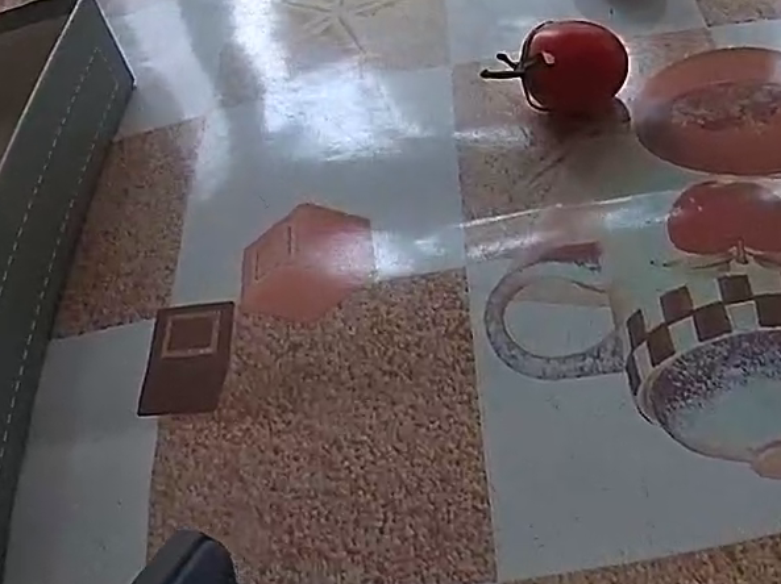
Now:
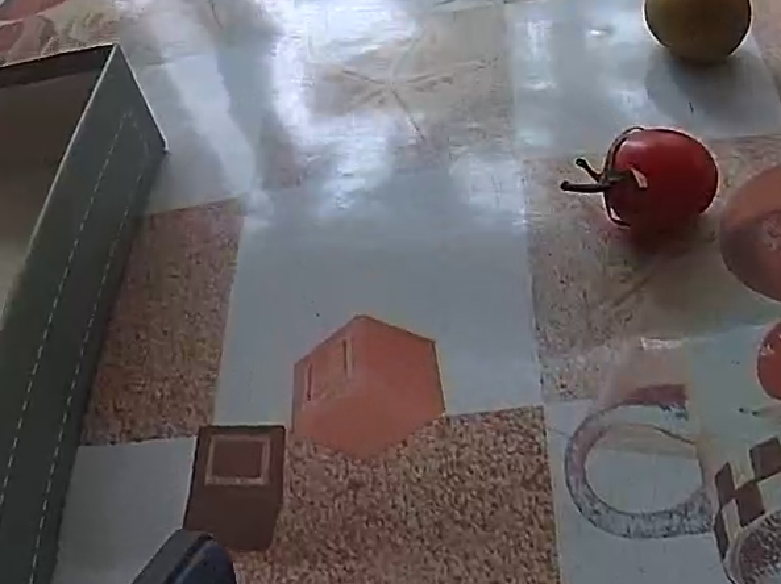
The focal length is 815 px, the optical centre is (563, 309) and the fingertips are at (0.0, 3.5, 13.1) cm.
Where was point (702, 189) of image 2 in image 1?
[613, 72]
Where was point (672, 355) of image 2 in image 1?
[587, 219]
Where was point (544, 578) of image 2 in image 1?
[465, 418]
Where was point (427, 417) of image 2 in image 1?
[360, 283]
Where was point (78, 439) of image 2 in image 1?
[50, 334]
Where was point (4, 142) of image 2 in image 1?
out of view
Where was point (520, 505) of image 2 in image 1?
[444, 354]
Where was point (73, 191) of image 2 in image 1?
[42, 120]
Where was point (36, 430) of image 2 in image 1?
[6, 328]
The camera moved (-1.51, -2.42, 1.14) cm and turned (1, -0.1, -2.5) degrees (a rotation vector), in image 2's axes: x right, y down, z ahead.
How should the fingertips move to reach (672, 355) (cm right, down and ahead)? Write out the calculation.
Match in image 1: (587, 219)
Lens distortion: small
Corrected for the turn = (587, 219) rotated by (-1, 0.1, 2.5) degrees = (592, 235)
Disparity in y = 235 - 355 = -120 px
Pixels from centre = 235 - 309 = -74 px
Depth = (focal length × move down - pixels from centre × move ahead) / disparity = (815 × (-2.42) - (-74) × 1.14) / (-120) = (-1972.3 - (-84.36)) / (-120) = -1887.94 / (-120) = 15.7 cm
Right of the camera = (x - centre x) × depth / focal length = (672 - 563) × 15.7 / 815 = 2.1 cm
Down from the camera = (y - centre y) × depth / focal length = (355 - 309) × 15.7 / 815 = 0.9 cm
From the fingertips = (right, down, depth) - fingertips = (2.1, 0.9, 15.7) - (0.0, 3.5, 13.1) = (2.1, -2.6, 2.6) cm
Between the fingers? no
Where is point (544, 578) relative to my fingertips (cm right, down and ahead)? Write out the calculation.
Match in image 1: (465, 418)
Lens distortion: small
Corrected for the turn = (465, 418) rotated by (-1, 0.1, 2.5) degrees = (461, 428)
Disparity in y = 428 - 578 = -150 px
Pixels from centre = 428 - 309 = 119 px
Depth = (focal length × move down - pixels from centre × move ahead) / disparity = (815 × (-2.42) - 119 × 1.14) / (-150) = (-1972.3 - 135.66) / (-150) = -2107.96 / (-150) = 14.1 cm
Right of the camera = (x - centre x) × depth / focal length = (544 - 563) × 14.1 / 815 = -0.3 cm
Down from the camera = (y - centre y) × depth / focal length = (578 - 309) × 14.1 / 815 = 4.7 cm
From the fingertips = (right, down, depth) - fingertips = (-0.3, 4.7, 14.1) - (0.0, 3.5, 13.1) = (-0.3, 1.2, 1.0) cm
Between the fingers? maybe
